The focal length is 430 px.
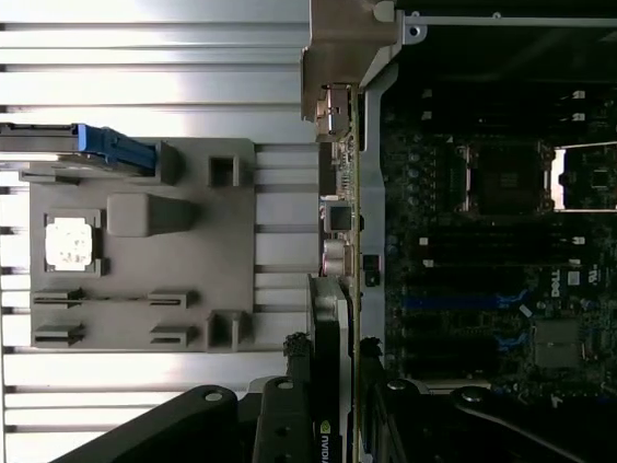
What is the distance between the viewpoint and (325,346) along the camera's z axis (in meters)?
0.14

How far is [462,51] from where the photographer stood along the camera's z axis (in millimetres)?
323

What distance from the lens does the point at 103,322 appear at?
0.42 meters

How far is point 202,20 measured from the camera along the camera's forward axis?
1.365ft

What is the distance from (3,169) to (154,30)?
20.3 cm

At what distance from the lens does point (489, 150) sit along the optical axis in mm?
407

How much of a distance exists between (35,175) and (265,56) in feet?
0.78

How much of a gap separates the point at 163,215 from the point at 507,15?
264 mm

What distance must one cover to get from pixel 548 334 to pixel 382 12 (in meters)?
0.39

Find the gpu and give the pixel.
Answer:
(336, 221)

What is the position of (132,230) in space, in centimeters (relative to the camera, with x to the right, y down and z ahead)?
(-11.4, -0.1, 28.0)

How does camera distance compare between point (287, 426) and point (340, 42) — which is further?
point (340, 42)

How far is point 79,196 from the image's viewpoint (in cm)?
41.5

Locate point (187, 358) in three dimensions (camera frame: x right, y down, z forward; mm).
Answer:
(-121, 127, 430)

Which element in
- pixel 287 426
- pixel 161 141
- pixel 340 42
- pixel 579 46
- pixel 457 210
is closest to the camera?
pixel 287 426

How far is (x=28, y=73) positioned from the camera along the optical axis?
418 mm

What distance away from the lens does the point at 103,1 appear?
0.41 metres

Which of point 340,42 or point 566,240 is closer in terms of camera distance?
point 340,42
